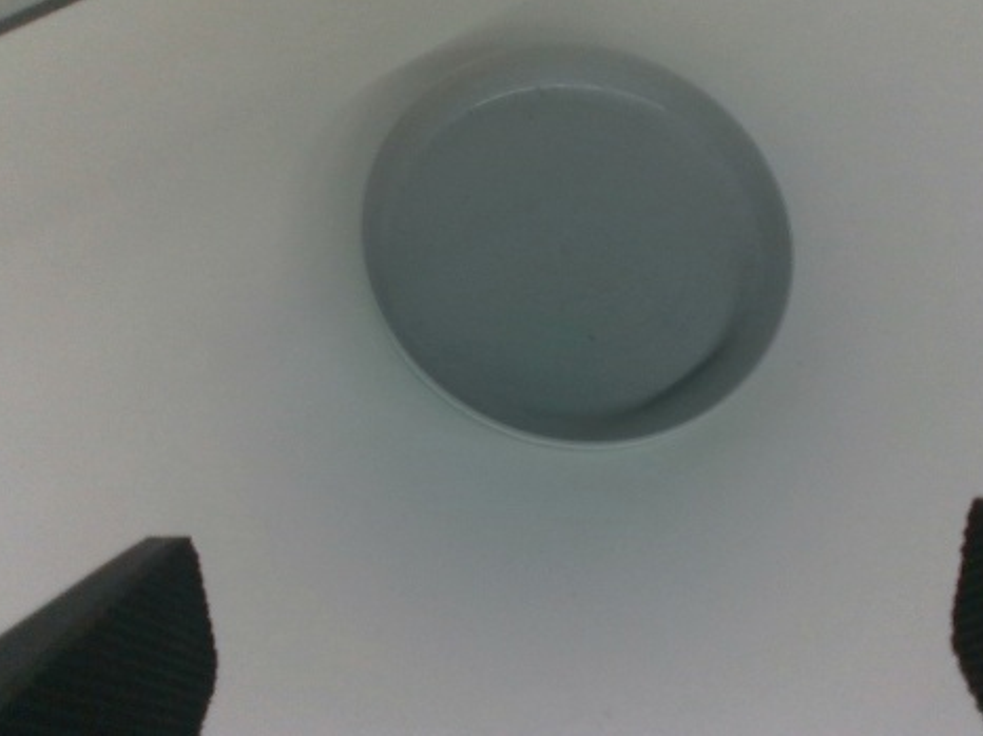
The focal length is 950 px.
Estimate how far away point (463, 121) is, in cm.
43.4
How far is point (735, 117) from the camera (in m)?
0.460
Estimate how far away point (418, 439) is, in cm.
38.9
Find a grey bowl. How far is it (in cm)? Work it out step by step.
Location: (579, 249)
Opposite edges: (363, 245), (789, 245)
Apparent span = 789 − 363 = 426 px
Real span ≈ 19.0 cm
Depth = focal length × real span ÷ apparent span = 950 × 19.0 ÷ 426 = 42.4 cm
